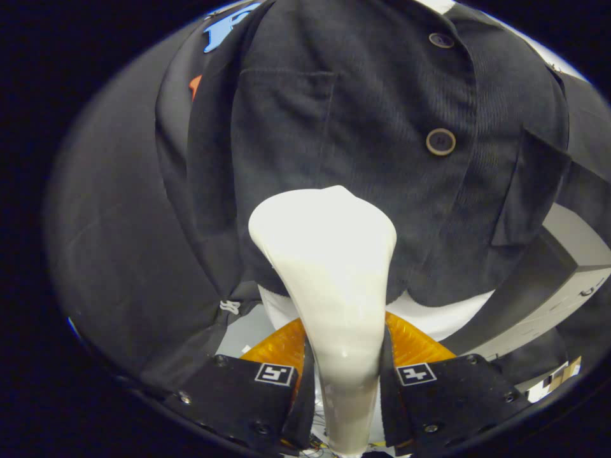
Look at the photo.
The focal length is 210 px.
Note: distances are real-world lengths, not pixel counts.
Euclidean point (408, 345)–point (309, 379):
5.3 cm
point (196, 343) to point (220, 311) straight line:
29.9 cm
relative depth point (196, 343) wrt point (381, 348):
81.8 cm
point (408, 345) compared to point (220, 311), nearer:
point (408, 345)
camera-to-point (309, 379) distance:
6.6 cm
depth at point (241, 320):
114.3 cm
